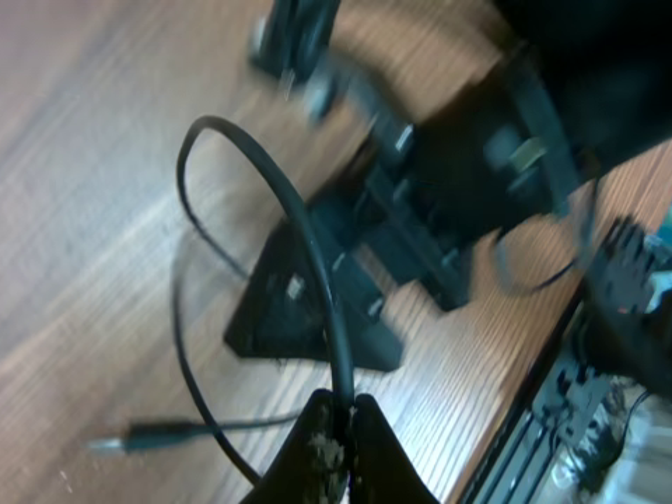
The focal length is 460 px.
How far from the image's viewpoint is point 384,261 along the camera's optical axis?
16.8 cm

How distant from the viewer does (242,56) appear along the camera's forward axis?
383 millimetres

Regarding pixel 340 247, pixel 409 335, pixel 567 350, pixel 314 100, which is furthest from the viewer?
pixel 567 350

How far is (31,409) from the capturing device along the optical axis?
31.2 centimetres

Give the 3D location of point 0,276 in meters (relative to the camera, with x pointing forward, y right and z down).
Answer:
(0.314, -0.228, 0.017)

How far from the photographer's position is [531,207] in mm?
168

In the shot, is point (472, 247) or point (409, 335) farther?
point (409, 335)

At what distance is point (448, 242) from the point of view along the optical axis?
174mm

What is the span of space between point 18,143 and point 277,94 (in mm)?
195

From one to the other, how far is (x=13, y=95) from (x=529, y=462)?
20.62 inches

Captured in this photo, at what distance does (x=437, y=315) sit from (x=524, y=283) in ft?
0.35

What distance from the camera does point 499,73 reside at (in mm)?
159

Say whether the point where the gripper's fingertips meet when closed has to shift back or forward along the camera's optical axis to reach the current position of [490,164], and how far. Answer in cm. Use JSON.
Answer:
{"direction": "forward", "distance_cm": 6.6}

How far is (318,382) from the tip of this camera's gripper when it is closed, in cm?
29.3

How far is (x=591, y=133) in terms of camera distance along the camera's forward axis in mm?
149

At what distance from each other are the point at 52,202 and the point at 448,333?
0.34 metres

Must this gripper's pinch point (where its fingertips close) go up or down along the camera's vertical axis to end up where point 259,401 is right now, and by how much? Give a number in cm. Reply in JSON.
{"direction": "down", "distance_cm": 8.4}

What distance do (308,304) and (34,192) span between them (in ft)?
0.86

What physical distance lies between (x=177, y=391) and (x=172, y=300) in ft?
0.22

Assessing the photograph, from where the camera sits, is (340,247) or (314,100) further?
(314,100)

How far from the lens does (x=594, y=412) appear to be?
440 millimetres

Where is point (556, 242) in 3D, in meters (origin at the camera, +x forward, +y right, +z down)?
(0.475, 0.235, -0.010)

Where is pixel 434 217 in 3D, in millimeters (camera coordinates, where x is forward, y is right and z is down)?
(173, 38, -13)

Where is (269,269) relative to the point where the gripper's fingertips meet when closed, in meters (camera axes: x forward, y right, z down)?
(0.072, -0.026, -0.027)

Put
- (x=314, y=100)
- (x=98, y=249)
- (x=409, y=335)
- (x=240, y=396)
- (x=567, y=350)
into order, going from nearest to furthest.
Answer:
(x=314, y=100) < (x=98, y=249) < (x=240, y=396) < (x=409, y=335) < (x=567, y=350)

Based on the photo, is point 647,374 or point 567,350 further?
point 567,350

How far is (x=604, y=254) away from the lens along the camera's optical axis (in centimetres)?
48.5
